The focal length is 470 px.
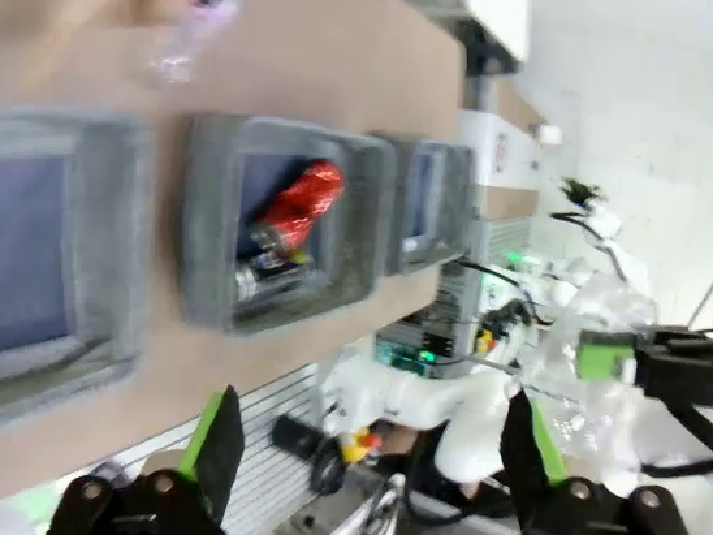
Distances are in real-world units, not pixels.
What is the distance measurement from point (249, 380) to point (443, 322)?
1.691m

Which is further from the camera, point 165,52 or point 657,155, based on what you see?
point 657,155

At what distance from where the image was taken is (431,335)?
2.103 m

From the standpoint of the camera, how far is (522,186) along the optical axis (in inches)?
90.50

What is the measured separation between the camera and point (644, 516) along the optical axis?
3.03 inches

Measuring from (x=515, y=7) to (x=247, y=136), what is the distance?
4.183 feet

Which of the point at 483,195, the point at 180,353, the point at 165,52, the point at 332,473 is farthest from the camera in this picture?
the point at 483,195

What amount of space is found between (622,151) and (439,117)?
9.072ft

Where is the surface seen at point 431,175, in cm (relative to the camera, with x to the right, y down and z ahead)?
(14.9, -18.4, 92.3)

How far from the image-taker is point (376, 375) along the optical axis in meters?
0.999

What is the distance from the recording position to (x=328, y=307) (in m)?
0.606

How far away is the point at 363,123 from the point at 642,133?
306.0cm

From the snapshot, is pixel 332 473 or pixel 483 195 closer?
pixel 332 473

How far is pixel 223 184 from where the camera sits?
403 mm

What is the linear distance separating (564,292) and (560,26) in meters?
2.369

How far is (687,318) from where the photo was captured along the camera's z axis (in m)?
2.905

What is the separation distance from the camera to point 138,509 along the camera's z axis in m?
0.086

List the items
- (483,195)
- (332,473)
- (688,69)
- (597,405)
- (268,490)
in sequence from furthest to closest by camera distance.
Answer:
(688,69)
(483,195)
(332,473)
(268,490)
(597,405)

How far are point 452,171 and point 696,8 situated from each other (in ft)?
9.192

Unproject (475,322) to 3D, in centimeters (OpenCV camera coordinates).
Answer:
(50.6, 23.0, 196.0)

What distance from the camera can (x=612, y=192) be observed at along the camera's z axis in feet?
10.167

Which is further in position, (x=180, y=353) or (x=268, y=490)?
(x=268, y=490)

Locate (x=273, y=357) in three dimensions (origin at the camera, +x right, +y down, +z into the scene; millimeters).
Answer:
(-113, 122, 631)
